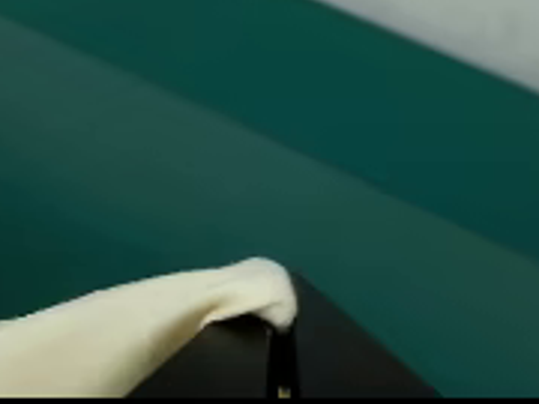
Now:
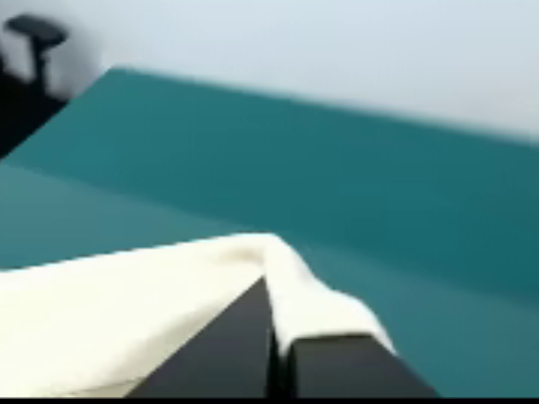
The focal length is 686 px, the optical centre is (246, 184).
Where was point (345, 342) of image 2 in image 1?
on the gripper
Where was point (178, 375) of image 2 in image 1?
on the gripper
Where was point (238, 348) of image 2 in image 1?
on the gripper
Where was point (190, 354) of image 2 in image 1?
on the gripper
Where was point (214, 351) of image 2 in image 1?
on the gripper
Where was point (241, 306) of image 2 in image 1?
on the gripper
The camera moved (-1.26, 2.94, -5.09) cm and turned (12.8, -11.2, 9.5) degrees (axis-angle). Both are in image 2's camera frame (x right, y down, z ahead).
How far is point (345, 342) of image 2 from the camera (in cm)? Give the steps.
Same point in image 1: it moves with the camera, so can't triangulate
Depth ≈ 12.5 cm
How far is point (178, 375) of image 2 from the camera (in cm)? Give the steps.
Same point in image 1: it moves with the camera, so can't triangulate
Depth ≈ 11.1 cm
